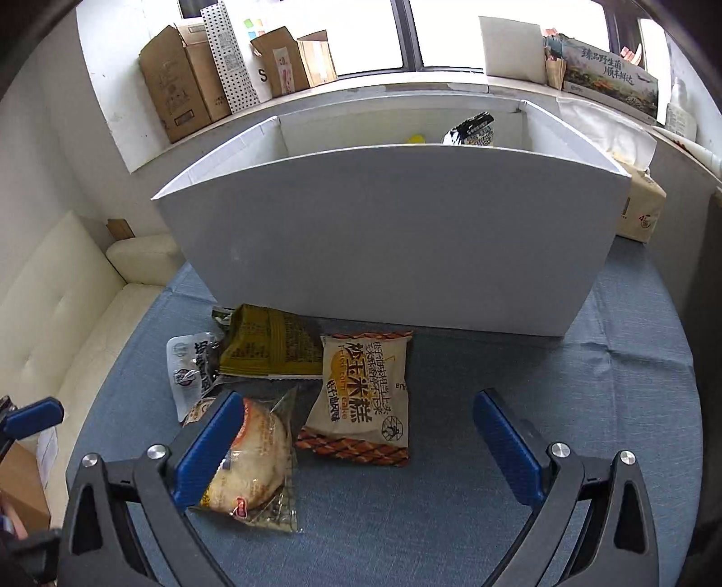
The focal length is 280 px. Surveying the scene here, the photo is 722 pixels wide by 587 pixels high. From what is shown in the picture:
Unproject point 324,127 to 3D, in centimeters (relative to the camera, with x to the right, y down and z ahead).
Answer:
(-3.6, -21.4, 26.7)

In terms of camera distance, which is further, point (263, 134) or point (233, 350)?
point (263, 134)

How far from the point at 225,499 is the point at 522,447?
14.5 cm

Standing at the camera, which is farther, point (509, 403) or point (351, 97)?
point (351, 97)

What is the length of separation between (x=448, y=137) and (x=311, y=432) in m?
0.201

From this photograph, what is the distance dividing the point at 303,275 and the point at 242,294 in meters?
0.068

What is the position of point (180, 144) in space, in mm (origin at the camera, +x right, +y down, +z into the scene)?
(-393, -375, 442)

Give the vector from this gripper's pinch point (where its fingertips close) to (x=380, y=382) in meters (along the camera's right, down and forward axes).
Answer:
(0.012, 0.001, 0.017)

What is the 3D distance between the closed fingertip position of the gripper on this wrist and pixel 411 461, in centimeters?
5.1

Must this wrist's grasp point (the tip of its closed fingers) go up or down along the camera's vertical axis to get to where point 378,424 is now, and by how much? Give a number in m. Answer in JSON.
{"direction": "down", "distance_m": 0.021}

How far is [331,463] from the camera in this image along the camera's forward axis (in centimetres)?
13.7

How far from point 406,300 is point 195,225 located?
0.147 m

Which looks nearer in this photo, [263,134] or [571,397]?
[571,397]

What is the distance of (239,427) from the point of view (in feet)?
0.333

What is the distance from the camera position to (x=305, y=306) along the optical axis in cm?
19.7

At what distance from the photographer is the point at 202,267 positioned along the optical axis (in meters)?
0.193

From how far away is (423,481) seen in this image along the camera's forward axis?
0.122 meters

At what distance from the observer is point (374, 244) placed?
0.453 feet

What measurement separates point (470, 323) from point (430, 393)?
5.3cm

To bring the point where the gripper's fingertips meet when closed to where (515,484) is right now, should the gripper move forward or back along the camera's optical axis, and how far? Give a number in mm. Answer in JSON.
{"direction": "back", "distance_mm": 64}

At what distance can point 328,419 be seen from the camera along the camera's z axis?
5.54 inches

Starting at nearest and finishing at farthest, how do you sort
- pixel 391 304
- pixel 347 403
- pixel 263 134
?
1. pixel 347 403
2. pixel 391 304
3. pixel 263 134

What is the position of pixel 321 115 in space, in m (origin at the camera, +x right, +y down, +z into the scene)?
(-0.039, -0.224, 0.257)

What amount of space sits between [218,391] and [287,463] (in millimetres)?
82

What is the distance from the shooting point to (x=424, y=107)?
224mm

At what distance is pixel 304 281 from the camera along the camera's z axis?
0.174 meters

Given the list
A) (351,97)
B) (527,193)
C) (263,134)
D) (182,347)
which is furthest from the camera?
(351,97)
